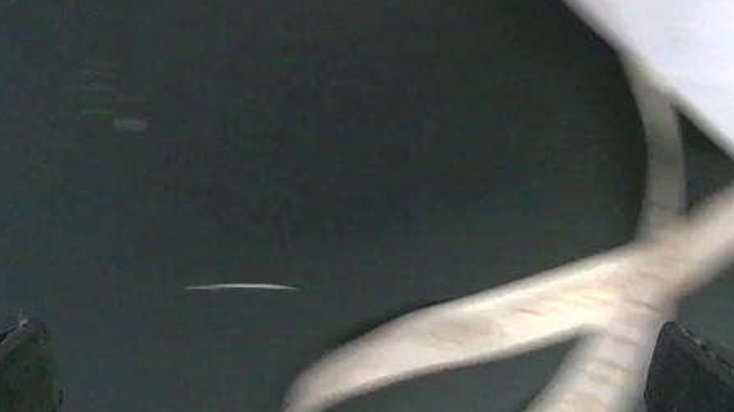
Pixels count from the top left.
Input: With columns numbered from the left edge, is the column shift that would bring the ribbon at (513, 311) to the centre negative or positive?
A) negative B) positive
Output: A) negative
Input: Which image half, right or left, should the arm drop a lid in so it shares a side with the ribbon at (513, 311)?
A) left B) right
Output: B) right
